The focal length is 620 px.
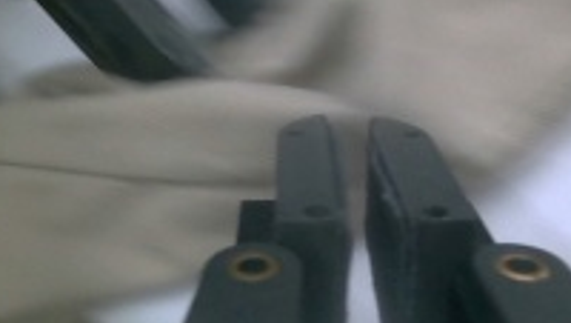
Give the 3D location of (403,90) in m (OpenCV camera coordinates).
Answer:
(0.028, -0.017, 0.143)

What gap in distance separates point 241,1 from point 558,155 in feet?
0.316

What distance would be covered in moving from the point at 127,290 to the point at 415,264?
66 mm

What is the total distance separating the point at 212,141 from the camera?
0.129m

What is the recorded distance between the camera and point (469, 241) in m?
0.075

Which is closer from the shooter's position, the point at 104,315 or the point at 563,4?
the point at 104,315

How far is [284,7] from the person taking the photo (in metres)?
0.184

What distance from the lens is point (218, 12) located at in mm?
189

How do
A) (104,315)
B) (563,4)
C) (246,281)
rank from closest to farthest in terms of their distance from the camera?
(246,281), (104,315), (563,4)

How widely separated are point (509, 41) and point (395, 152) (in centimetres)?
8.0

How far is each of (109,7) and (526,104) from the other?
10.1cm

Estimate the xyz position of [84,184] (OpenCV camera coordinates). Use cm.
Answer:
(-4.5, 0.5, 13.9)

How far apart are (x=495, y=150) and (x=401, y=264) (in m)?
0.063

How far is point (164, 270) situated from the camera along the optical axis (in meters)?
0.123

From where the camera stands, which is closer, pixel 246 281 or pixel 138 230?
pixel 246 281

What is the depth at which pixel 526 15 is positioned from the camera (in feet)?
0.519

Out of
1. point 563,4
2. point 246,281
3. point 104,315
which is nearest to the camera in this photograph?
point 246,281

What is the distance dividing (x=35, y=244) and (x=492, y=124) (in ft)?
0.337

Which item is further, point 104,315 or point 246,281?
point 104,315

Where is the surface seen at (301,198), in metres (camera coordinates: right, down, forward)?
(0.002, 0.005, 0.080)

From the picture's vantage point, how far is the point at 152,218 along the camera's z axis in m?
0.131

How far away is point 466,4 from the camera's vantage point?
0.160 meters

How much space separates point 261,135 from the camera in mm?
128
